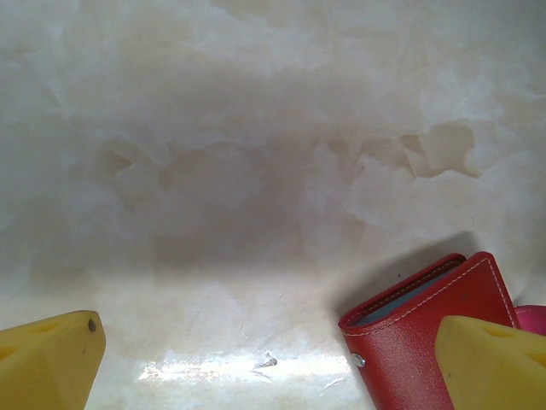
The image puts the spot at (415, 248) at a depth of 16.1 cm.
Along the camera's viewing axis, the spot at (500, 56) is 16.6 cm out.
The camera sees the spot at (179, 284) at a depth of 14.3 cm.
The camera is separated from the spot at (118, 38) by 13.6 cm.
The direct distance between the spot at (118, 38) and the spot at (288, 80) works out to 7.3 cm.
The range from the camera to the spot at (298, 265) is 15.1 cm.
The actual distance between the spot at (319, 257) and the spot at (179, 284) is close to 6.3 cm.
Between the spot at (500, 56) and the spot at (415, 248), the distance is 10.5 cm.
